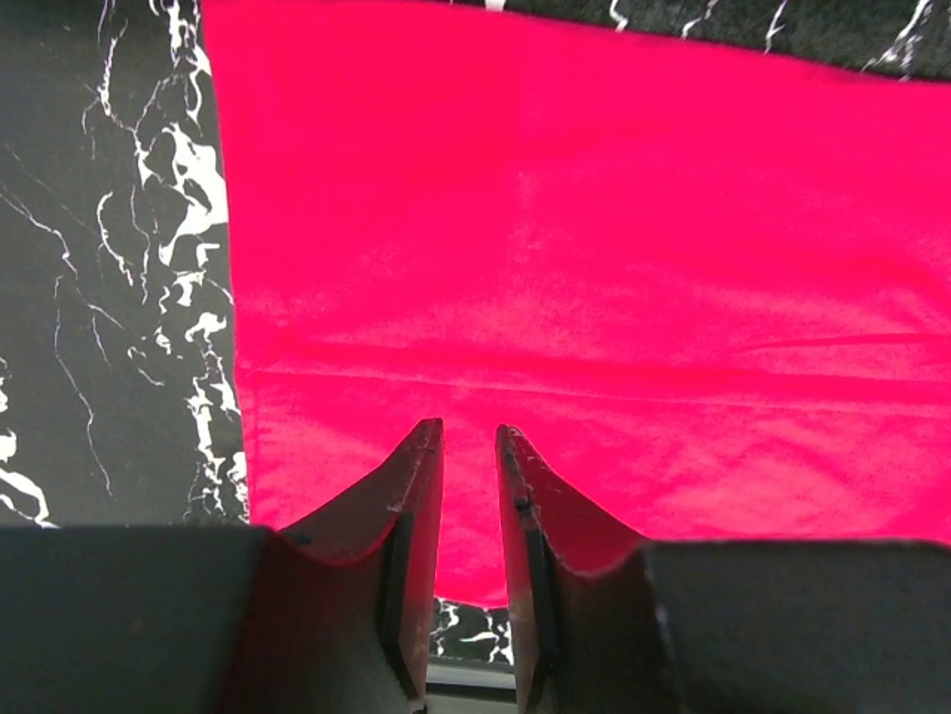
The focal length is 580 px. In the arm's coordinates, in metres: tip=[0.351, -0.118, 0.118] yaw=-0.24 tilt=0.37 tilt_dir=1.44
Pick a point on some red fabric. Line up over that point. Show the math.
Red fabric: pixel (656, 253)
Going straight down, the gripper lands at: (483, 288)
Offset right in the picture ≈ 0.067 m
Offset up in the picture ≈ 0.018 m
Picture right, in the arm's axes = (cos(yaw), sin(yaw)) = (cos(-0.24), sin(-0.24)) = (0.971, -0.238)
Picture up, in the arm's axes = (-sin(yaw), cos(yaw)) = (0.238, 0.971)
Move = offset right × picture right + offset up × picture up = 0.067 × (0.971, -0.238) + 0.018 × (0.238, 0.971) = (0.069, 0.002) m
Goal = tip + move = (0.351, -0.118) + (0.069, 0.002) = (0.420, -0.116) m
Distance to move = √(0.069² + 0.002²) = 0.069 m
Already lined up (within 0.02 m)? 0.069 ≥ 0.02, so no
